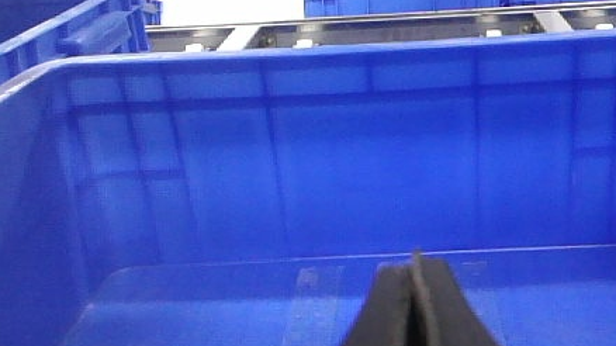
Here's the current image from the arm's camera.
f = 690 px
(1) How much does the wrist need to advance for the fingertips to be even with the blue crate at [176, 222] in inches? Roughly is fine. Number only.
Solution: 13
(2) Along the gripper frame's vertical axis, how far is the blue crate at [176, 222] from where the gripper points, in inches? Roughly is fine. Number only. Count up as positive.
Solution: -7
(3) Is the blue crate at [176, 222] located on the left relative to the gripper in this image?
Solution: yes
